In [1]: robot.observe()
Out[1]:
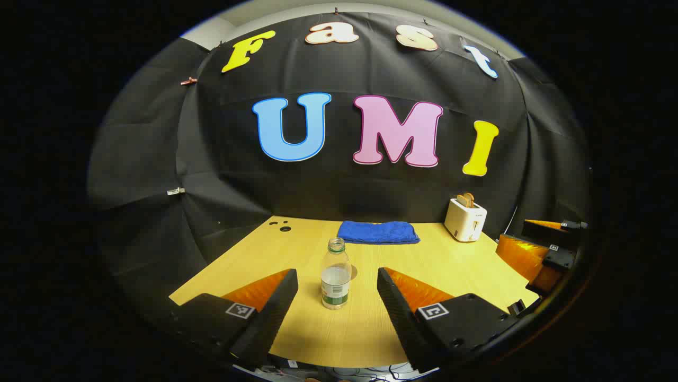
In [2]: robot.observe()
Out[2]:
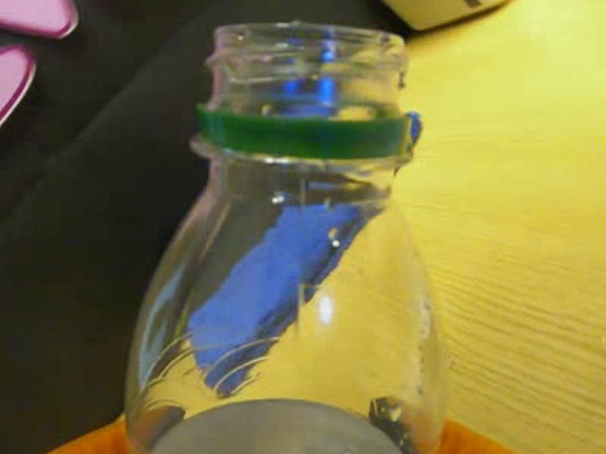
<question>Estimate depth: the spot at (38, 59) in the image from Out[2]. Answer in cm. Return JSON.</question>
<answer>{"result_cm": 40.8}</answer>
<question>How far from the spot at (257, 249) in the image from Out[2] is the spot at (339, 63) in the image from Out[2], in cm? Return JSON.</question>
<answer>{"result_cm": 3.6}</answer>
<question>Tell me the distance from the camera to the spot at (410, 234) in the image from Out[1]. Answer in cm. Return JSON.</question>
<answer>{"result_cm": 65.8}</answer>
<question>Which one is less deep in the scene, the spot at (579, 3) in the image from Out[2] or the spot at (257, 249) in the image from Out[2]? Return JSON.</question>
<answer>{"result": "spot at (257, 249) in the image from Out[2]"}</answer>
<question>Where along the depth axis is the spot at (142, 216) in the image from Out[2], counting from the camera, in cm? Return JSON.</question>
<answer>{"result_cm": 49.1}</answer>
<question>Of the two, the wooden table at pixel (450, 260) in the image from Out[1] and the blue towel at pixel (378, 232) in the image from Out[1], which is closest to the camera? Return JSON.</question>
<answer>{"result": "wooden table"}</answer>
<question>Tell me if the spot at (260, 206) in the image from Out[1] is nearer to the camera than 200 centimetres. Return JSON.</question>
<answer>{"result": true}</answer>
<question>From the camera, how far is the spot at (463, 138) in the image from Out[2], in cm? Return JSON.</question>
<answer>{"result_cm": 39.9}</answer>
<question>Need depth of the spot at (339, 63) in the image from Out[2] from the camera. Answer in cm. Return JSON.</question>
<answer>{"result_cm": 7.2}</answer>
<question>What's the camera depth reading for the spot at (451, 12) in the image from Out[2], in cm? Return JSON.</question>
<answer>{"result_cm": 54.1}</answer>
